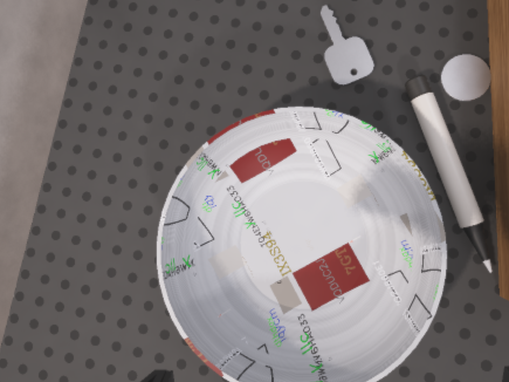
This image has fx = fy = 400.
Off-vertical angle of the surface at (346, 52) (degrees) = 90
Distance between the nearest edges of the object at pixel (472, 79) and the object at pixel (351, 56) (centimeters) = 3.6
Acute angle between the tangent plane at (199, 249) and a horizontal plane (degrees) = 45
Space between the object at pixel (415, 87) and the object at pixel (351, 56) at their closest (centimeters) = 1.9
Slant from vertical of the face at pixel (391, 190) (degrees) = 44
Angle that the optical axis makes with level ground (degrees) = 78
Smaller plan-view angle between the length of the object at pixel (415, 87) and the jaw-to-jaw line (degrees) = 72
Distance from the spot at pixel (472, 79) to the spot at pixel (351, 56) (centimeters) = 6.5
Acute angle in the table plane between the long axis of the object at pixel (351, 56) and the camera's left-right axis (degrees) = 68
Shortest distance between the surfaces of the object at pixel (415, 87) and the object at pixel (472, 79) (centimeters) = 0.8
